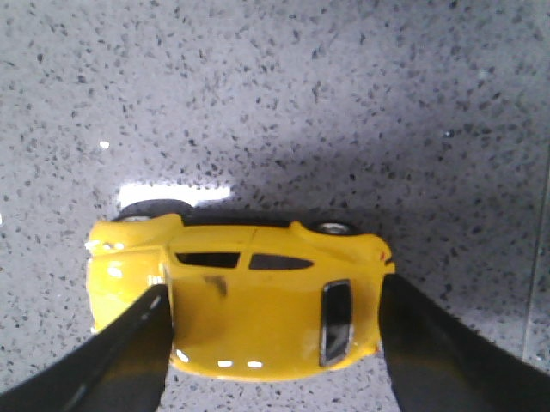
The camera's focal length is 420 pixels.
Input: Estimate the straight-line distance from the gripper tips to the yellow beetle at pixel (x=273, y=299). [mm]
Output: 8
